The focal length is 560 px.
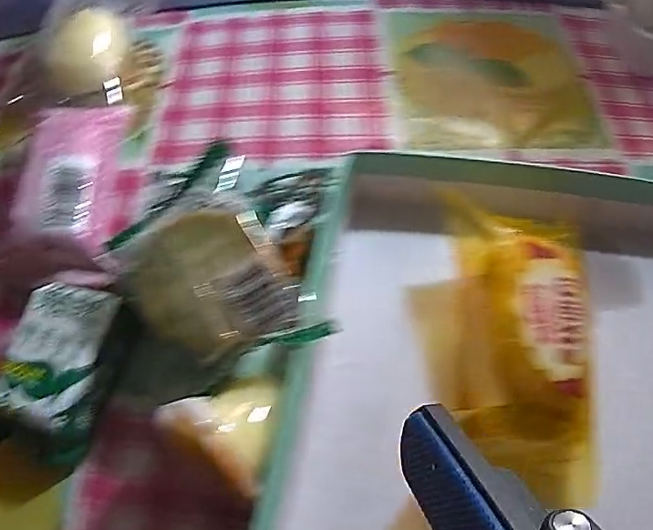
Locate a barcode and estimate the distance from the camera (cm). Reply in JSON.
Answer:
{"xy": [213, 290], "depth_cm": 18.6}

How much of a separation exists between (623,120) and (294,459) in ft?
0.795

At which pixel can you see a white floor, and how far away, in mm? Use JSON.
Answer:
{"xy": [368, 517], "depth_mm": 186}

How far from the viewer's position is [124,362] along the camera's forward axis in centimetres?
22.1

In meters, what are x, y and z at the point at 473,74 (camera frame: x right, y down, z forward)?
(0.086, -0.103, 0.293)

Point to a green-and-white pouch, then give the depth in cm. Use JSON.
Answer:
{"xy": [54, 362], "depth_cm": 19.5}

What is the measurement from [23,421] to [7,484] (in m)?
0.038

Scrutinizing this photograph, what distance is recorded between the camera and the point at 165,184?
26.5 cm

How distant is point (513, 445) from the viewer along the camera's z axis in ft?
0.547

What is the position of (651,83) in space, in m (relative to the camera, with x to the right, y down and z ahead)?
(0.204, -0.103, 0.286)

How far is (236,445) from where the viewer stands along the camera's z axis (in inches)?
6.64

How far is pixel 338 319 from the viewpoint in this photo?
22.5 centimetres

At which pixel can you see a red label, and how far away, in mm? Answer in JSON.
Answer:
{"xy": [542, 326], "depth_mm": 172}

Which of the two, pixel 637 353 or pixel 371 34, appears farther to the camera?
pixel 371 34

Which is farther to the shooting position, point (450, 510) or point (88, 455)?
point (88, 455)

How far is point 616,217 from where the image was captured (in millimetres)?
231

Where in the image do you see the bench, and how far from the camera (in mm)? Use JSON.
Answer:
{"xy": [268, 80], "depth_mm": 298}

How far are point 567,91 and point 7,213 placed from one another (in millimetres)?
316

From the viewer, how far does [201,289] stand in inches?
7.35

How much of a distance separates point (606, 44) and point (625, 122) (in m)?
0.069

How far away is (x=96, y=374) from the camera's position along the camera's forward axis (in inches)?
7.86

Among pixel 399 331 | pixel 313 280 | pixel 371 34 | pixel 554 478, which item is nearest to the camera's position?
pixel 554 478
